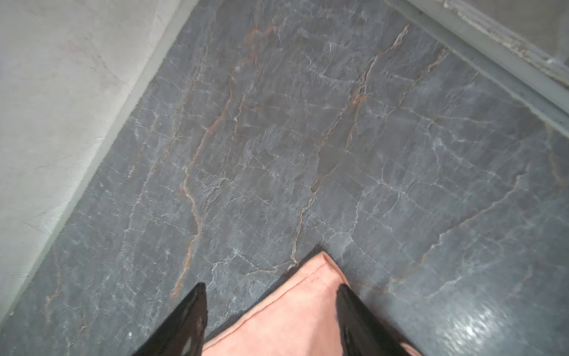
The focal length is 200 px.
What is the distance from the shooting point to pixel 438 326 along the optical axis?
0.128 metres

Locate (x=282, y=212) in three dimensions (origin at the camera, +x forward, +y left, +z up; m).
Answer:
(0.161, -0.009, -0.026)

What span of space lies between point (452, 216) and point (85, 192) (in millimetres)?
362

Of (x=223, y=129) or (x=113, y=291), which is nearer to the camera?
(x=223, y=129)

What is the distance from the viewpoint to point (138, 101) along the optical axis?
21.2cm

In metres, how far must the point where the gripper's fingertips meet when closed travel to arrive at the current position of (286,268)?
0.070

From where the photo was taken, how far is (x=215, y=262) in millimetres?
183

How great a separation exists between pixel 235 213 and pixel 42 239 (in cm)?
32.8

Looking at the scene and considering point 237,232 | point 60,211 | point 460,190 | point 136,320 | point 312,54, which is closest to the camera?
point 460,190

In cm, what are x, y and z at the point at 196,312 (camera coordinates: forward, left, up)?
(7.9, 3.0, -5.0)

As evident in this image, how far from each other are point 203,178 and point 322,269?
0.411 ft

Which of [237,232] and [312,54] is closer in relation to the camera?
[312,54]

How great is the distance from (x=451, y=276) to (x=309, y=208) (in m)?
0.096

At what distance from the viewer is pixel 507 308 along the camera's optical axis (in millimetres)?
116

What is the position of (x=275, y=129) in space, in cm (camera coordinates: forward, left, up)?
(16.2, -0.3, 3.7)

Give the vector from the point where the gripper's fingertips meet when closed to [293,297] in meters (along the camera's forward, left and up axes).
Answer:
(0.062, -0.019, -0.037)

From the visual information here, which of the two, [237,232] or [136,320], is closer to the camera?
[237,232]

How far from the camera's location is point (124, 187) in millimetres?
221

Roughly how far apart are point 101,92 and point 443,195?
1.064ft

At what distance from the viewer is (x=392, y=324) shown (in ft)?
0.447

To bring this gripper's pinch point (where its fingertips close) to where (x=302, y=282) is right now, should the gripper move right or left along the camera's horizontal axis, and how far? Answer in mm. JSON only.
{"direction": "right", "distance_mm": 25}

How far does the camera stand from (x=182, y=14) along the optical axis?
7.65 inches

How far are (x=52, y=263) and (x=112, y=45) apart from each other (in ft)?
0.928

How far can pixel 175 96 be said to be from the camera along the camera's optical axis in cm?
19.5

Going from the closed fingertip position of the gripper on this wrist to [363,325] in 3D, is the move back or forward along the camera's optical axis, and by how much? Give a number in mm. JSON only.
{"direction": "back", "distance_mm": 28}

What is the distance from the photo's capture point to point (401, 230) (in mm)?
133

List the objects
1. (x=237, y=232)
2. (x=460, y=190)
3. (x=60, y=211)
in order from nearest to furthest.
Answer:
(x=460, y=190)
(x=237, y=232)
(x=60, y=211)
